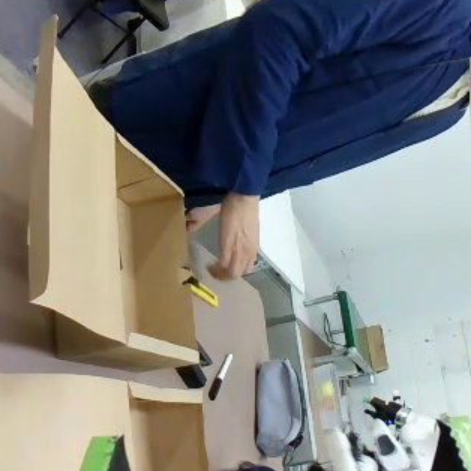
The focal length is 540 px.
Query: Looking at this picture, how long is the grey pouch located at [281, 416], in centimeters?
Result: Roughly 20.7cm.
